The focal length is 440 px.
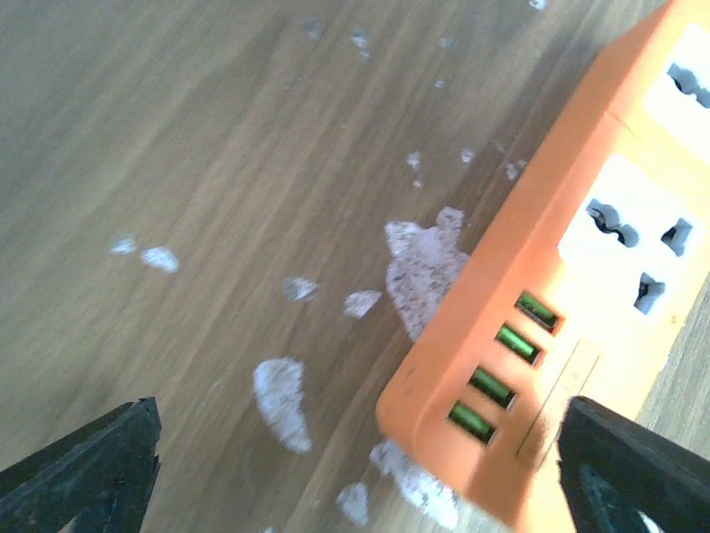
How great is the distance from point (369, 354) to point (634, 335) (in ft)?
0.225

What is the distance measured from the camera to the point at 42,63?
11.9cm

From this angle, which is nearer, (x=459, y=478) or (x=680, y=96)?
(x=459, y=478)

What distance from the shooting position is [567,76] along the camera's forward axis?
0.493ft

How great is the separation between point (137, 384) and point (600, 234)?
0.126 meters

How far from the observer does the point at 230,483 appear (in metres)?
0.117

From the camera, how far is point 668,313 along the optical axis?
0.359 ft

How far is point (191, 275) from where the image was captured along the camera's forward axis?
0.397ft

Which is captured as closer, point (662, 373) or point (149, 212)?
point (149, 212)

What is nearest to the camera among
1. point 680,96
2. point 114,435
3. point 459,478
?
point 114,435

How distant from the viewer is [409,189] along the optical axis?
13.5 cm

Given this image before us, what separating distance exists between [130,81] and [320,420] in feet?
0.363

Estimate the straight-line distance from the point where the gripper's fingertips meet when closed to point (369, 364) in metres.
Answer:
0.033

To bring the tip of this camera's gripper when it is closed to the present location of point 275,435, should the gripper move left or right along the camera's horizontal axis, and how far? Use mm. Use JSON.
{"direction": "left", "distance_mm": 22}

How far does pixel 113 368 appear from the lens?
4.53 inches

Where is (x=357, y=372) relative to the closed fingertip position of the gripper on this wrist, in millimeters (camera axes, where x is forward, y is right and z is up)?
(32, 1, 5)

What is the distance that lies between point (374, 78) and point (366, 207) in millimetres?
42

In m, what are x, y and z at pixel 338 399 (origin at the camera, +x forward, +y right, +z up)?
(0.125, -0.004, -0.037)

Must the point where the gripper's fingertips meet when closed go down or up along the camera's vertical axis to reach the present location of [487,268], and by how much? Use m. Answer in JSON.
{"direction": "up", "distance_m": 0.035}

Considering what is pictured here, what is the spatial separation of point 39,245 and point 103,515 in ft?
0.241

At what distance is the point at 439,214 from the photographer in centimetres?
13.6

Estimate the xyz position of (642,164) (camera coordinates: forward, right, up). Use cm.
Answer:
(11.3, 7.6, 2.8)

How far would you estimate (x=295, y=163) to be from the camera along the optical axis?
5.11 inches

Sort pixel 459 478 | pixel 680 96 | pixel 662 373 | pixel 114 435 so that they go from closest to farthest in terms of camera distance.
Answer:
pixel 114 435 < pixel 459 478 < pixel 680 96 < pixel 662 373

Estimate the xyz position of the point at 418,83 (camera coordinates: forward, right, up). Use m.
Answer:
(0.140, 0.021, 0.060)

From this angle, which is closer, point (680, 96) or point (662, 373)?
point (680, 96)

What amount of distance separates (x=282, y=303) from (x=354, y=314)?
2.1 cm
